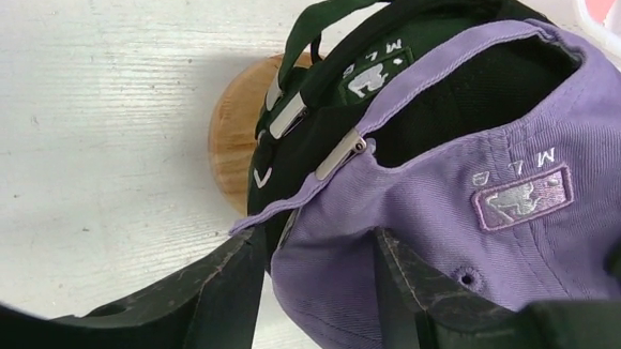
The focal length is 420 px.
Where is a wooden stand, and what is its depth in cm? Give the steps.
Location: (238, 109)
Edge pixels: (222, 192), (252, 65)
Span in pixels = √((252 - 222)² + (192 - 65)²) = 130 px
Actual span ≈ 10.4 cm
Depth = focal length · actual span / span in pixels = 420 · 10.4 / 130 = 33.6 cm
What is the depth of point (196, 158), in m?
0.333
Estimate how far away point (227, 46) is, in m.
0.333
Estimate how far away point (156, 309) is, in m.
0.075
